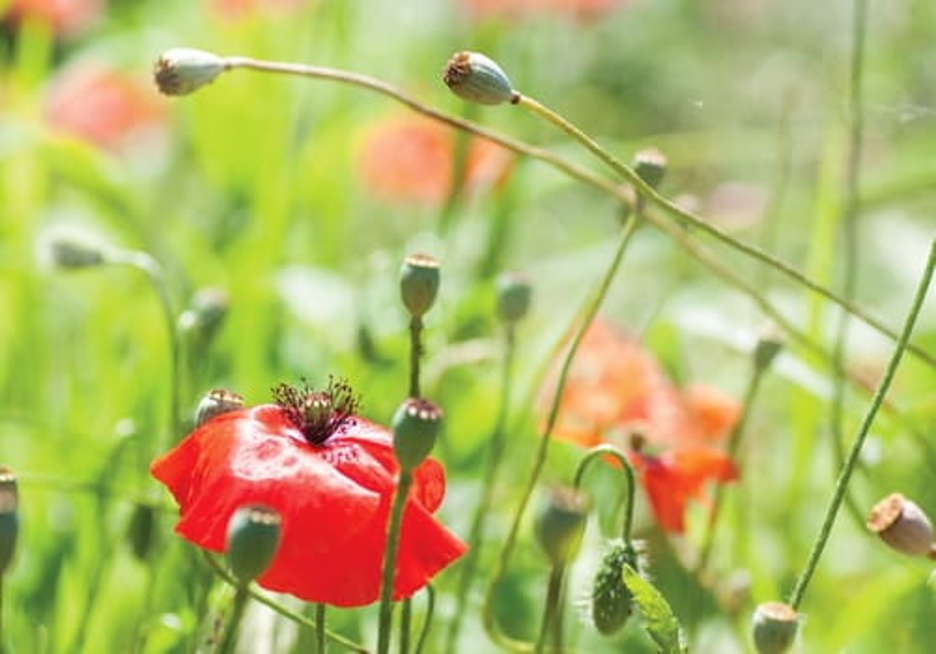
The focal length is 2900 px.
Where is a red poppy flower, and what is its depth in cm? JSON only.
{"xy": [312, 494], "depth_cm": 57.3}
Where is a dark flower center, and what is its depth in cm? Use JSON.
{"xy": [318, 408], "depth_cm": 61.1}
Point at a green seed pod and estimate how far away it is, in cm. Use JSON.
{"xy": [613, 589], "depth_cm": 63.2}
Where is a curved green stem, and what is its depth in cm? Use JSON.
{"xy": [626, 475], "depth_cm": 62.6}
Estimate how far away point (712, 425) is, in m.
0.832
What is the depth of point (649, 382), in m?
0.808
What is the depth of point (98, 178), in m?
0.967
